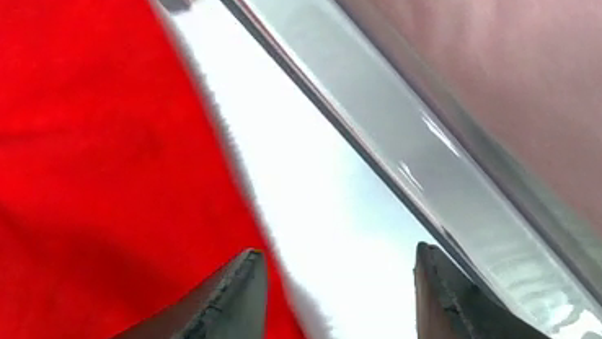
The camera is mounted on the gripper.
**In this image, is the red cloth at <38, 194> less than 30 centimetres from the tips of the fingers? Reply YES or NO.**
YES

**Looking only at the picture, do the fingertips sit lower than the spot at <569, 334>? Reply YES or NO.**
NO

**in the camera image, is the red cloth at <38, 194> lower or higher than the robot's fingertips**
higher

